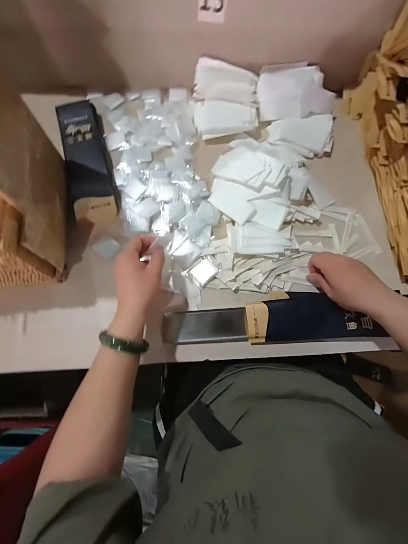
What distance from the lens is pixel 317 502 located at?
195mm

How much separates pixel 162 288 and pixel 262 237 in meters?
0.208

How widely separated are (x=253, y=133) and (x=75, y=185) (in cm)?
40.7

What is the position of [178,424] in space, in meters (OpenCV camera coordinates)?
(-0.043, 0.260, 0.395)

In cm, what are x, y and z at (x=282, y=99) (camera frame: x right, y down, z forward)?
(16.2, -35.4, 47.6)

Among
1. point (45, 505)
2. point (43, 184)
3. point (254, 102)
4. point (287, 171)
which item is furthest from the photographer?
point (254, 102)

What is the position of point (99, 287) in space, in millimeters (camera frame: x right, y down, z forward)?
(-196, 29, 436)

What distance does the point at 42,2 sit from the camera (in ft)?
1.376

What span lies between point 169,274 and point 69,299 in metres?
0.183

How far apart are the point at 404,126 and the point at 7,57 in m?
0.761

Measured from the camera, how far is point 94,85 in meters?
0.535

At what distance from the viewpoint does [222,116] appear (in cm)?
49.7

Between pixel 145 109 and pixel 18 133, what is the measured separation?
0.963 feet

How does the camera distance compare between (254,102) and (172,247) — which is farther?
(254,102)

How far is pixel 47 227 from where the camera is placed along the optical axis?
36.5 centimetres

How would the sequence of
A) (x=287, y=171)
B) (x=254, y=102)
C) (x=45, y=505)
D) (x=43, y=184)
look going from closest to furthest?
1. (x=45, y=505)
2. (x=43, y=184)
3. (x=287, y=171)
4. (x=254, y=102)

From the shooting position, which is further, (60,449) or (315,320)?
(315,320)

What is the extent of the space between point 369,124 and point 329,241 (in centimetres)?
30.2

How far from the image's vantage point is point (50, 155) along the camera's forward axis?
0.407 metres

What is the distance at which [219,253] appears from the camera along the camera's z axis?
448mm

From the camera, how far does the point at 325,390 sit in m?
0.356

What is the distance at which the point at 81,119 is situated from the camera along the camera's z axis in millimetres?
497

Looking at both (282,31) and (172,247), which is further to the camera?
(282,31)
